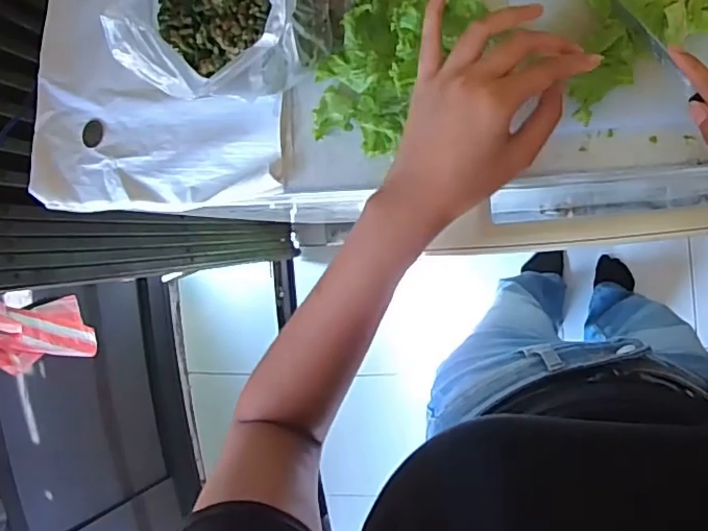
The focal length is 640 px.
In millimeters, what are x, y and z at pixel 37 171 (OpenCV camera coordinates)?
(-277, -62, 500)

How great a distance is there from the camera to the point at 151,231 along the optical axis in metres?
0.868

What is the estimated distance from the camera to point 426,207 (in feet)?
1.189

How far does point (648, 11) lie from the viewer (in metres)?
0.366

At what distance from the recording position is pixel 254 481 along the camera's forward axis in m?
0.356

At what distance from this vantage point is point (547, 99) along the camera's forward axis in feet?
1.166

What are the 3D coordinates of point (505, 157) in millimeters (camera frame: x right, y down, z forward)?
(86, -61, 353)

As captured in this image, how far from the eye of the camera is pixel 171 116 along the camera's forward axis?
0.471 metres

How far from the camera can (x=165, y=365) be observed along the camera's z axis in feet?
4.596

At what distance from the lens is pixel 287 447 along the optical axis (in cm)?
39.2

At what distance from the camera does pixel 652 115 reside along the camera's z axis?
388 millimetres
